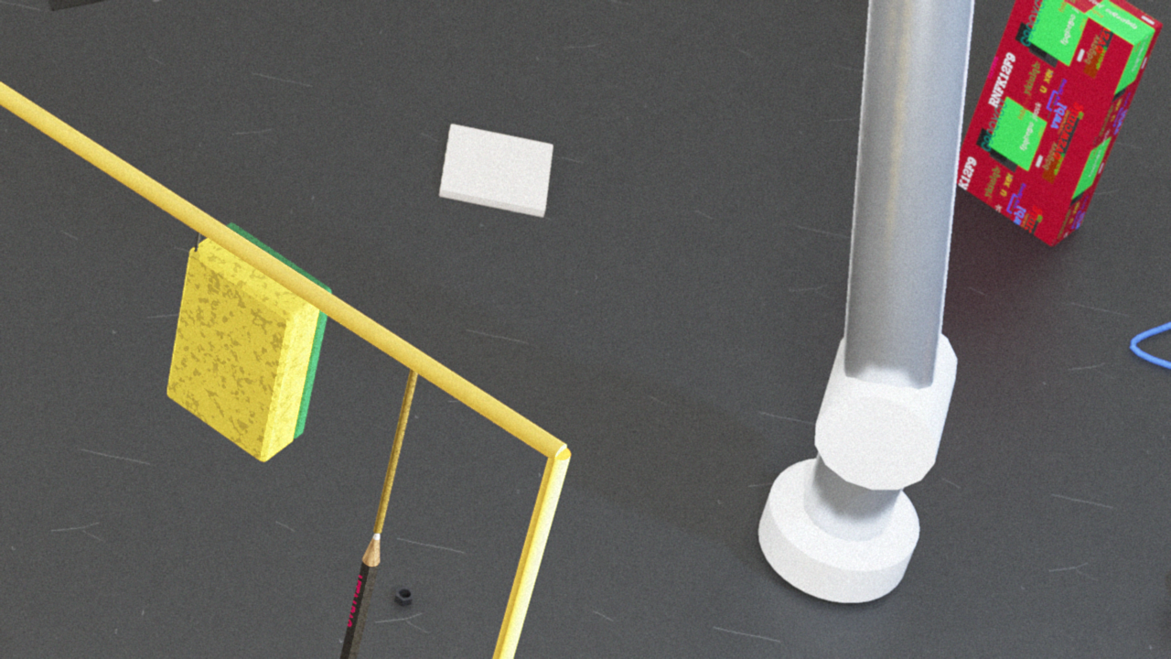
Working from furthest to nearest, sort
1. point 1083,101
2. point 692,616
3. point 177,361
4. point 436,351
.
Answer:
point 1083,101
point 436,351
point 692,616
point 177,361

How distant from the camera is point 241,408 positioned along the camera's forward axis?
4.210 ft

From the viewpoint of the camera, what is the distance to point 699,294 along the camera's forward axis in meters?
1.947

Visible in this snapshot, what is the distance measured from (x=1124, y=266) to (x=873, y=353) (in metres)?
0.437

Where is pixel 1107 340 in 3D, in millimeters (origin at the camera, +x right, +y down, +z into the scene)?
(337, 7, 1995)

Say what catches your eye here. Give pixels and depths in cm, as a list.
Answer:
- box (1054, 109): 200.3 cm
- tile (496, 170): 198.6 cm

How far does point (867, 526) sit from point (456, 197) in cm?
37.6

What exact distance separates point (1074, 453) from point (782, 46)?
406 millimetres

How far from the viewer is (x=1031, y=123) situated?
6.626ft

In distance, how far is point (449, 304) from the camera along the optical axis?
1.892 m

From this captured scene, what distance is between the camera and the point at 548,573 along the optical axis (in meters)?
1.744

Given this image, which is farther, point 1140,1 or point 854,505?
point 1140,1

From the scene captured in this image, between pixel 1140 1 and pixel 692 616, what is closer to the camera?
pixel 692 616

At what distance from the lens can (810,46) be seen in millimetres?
2165

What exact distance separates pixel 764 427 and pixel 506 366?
0.160 metres

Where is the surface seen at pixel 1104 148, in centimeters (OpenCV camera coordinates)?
(33.9, -11.8, 201.8)

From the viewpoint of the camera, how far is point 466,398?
1200 millimetres

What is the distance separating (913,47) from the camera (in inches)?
60.68
